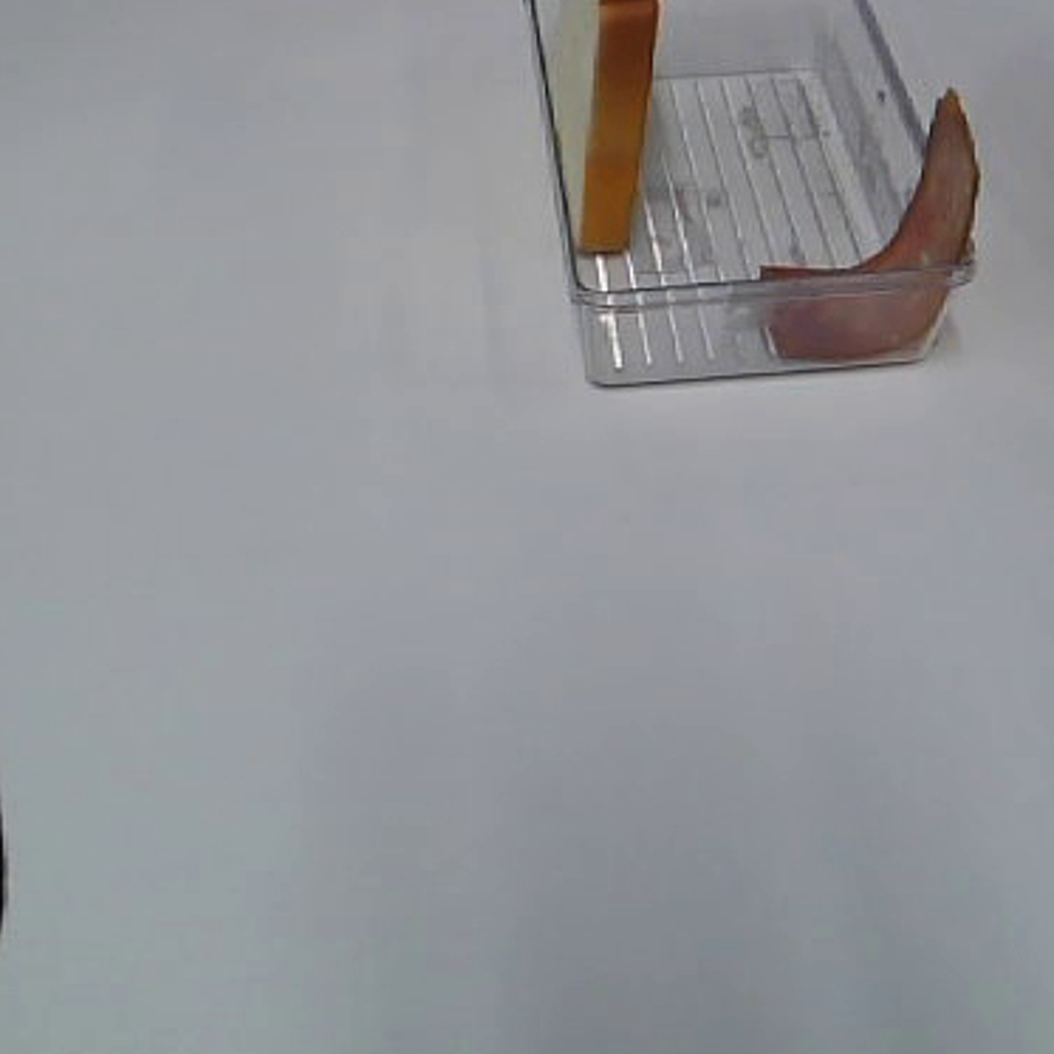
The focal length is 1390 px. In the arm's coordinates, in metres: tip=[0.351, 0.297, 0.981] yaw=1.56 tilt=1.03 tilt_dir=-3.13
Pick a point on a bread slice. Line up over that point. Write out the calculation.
Bread slice: at (597, 69)
Going straight down, the gripper lands: below the picture
Offset right in the picture: about 0.013 m
Offset up in the picture: about 0.334 m
Picture right, in the arm's axes = (cos(yaw), sin(yaw)) = (cos(1.56), sin(1.56)) = (0.011, 1.000)
Picture up, in the arm's axes = (-sin(yaw), cos(yaw)) = (-1.000, 0.011)
Move = offset right * picture right + offset up * picture up = 0.013 * (0.011, 1.000) + 0.334 * (-1.000, 0.011) = (-0.334, 0.017) m
Goal = tip + move = (0.351, 0.297) + (-0.334, 0.017) = (0.017, 0.314) m
Distance to move = sqrt((-0.334)^2 + 0.017^2) = 0.334 m
Lined up before moving (within 0.02 m)? 0.334 >= 0.02, so no
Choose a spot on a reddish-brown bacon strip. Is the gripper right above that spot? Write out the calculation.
Reddish-brown bacon strip: at (835, 323)
Going straight down, the gripper lands: below the picture
Offset right in the picture: about 0.094 m
Offset up in the picture: about 0.273 m
Picture right, in the arm's axes = (cos(yaw), sin(yaw)) = (cos(1.56), sin(1.56)) = (0.011, 1.000)
Picture up, in the arm's axes = (-sin(yaw), cos(yaw)) = (-1.000, 0.011)
Move = offset right * picture right + offset up * picture up = 0.094 * (0.011, 1.000) + 0.273 * (-1.000, 0.011) = (-0.272, 0.097) m
Goal = tip + move = (0.351, 0.297) + (-0.272, 0.097) = (0.079, 0.394) m
Distance to move = sqrt((-0.272)^2 + 0.097^2) = 0.289 m
Lined up (within 0.02 m)? 0.289 >= 0.02, so no
